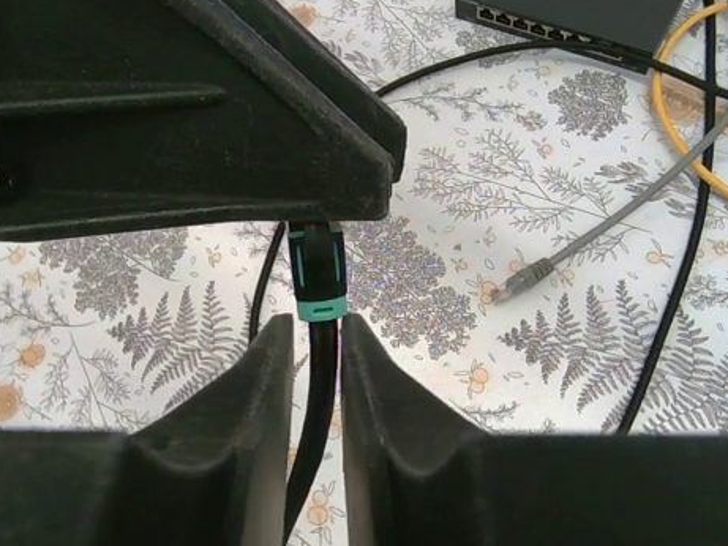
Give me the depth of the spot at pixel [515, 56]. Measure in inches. 19.6 in
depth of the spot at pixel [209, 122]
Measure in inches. 4.2 in
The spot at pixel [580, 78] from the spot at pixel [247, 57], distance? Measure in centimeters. 43.7 cm
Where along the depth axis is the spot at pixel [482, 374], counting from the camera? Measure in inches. 16.1 in
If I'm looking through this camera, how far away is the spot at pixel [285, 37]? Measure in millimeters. 114 mm
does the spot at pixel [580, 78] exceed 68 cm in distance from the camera No
